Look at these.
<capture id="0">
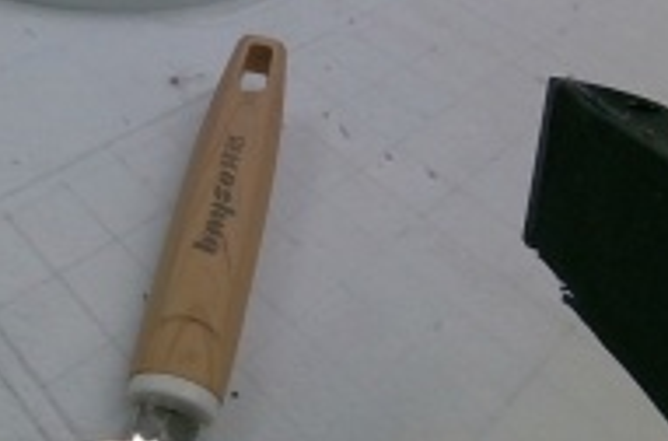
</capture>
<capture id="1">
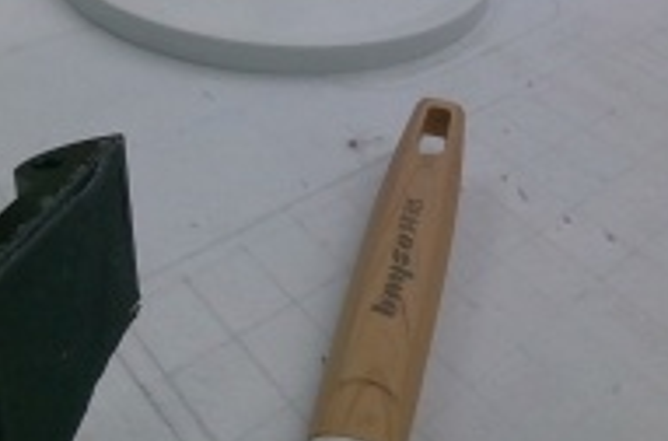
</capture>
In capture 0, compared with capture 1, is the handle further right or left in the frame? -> left
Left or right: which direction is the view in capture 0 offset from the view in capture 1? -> right
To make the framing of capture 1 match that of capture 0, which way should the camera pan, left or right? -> right
